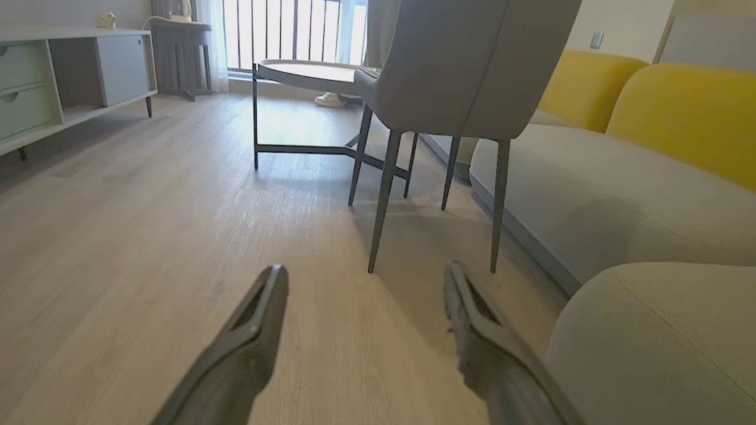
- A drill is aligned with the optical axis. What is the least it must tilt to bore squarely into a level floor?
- 66°
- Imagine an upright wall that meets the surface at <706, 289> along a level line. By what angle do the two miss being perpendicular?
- 13°
